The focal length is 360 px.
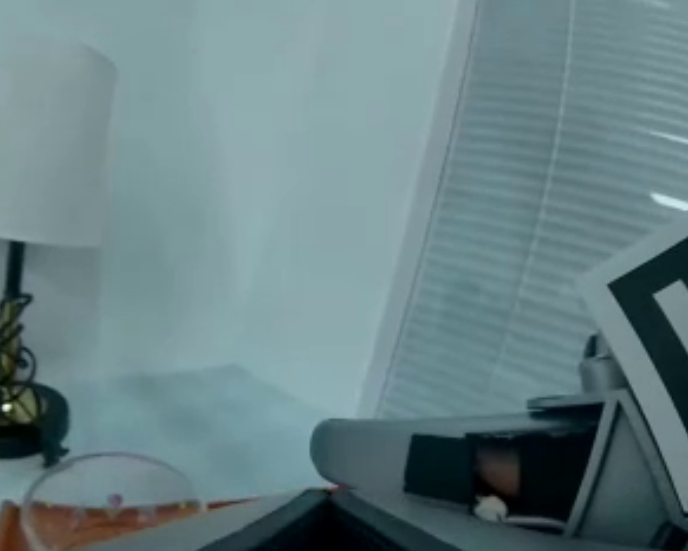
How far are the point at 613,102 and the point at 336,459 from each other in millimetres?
589

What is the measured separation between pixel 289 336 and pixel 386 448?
0.514 meters

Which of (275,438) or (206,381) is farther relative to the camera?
(206,381)

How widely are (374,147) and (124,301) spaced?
447 mm

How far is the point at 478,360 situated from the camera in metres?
0.491

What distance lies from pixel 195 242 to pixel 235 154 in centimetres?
15.8

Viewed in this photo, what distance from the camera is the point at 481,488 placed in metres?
0.088

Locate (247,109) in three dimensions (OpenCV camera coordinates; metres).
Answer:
(-0.155, -0.276, 0.557)

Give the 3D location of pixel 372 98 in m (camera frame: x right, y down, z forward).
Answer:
(0.049, -0.299, 0.578)

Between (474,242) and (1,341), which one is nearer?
(1,341)

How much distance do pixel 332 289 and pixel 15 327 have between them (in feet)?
1.432

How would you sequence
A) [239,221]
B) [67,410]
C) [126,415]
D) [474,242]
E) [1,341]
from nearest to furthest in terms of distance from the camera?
[1,341] → [67,410] → [126,415] → [474,242] → [239,221]

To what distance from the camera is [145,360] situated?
0.486 metres

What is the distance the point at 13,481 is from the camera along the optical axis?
202 millimetres

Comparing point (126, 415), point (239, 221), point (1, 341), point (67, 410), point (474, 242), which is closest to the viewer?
point (1, 341)

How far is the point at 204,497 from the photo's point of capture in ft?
0.933

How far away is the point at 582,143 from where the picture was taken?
0.450m

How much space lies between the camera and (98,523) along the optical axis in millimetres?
133

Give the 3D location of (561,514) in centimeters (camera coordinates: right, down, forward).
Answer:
(5.8, 6.0, 7.3)

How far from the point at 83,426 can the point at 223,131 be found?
45.8 cm

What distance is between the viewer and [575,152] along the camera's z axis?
0.454 meters

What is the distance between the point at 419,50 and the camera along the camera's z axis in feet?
1.804

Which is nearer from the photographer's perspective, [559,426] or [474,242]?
[559,426]
